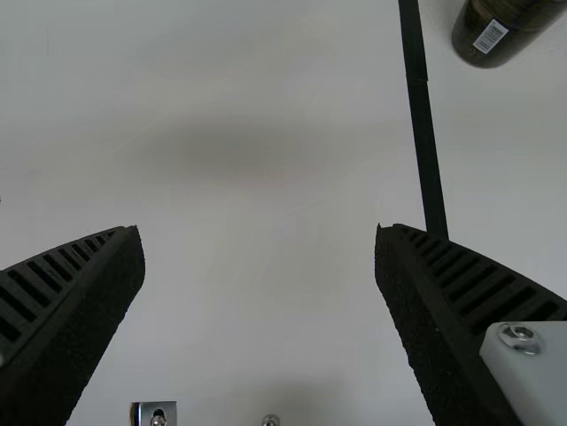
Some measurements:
I'd like the distance from the camera to the spot at (194, 204). Tell me briefly.
Its depth is about 306 mm.
What distance is the spot at (437, 206) from the camera at? Tell me briefly.
I'd say 298 mm.
Can you tell how far the spot at (153, 218) is from the camera? Tell me briefly.
Around 306 mm.
What's the depth of the spot at (103, 59) in this frame? Tell me briefly.
Estimated at 334 mm.
how far apart the spot at (258, 335) and the spot at (202, 51)
Tell me briefly.
Somewhere around 266 mm.
